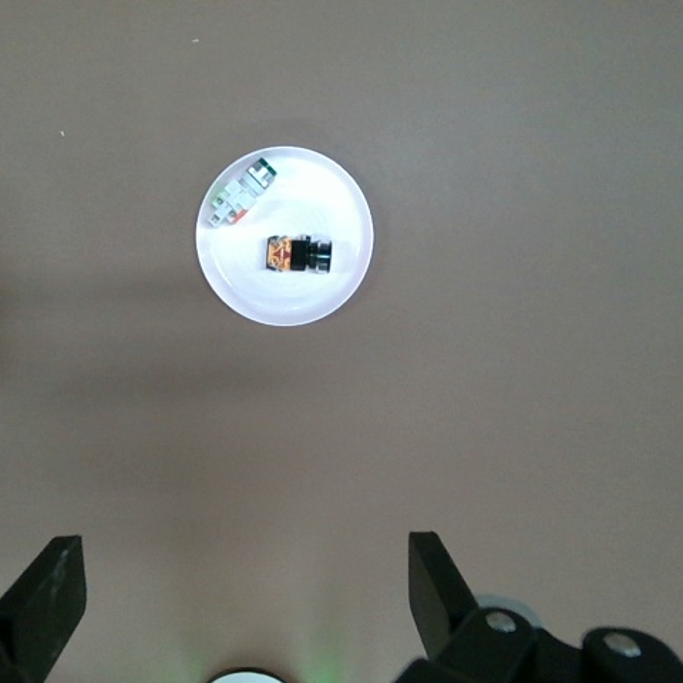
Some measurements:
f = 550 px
- Left or right of the claw is the plate at [293, 306]?
- Right
- Would a 0.64 metres advance of the TCP along its approach vector fall short of the plate at [293, 306]? Return a boolean.
- False
- Measure how far the switch at [296, 253] is from the gripper's fingertips.
- 0.429 metres
